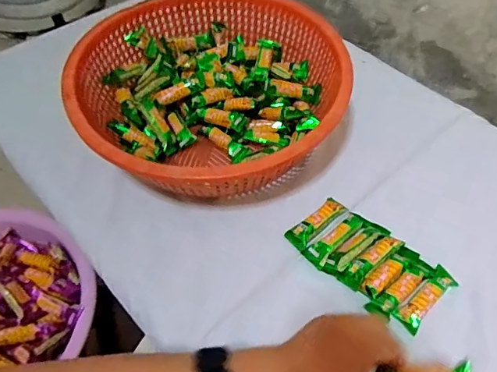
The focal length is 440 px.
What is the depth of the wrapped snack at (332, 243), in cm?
55.0
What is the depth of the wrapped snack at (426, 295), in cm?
51.2
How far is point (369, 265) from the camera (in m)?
0.525
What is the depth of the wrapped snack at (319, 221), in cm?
56.6
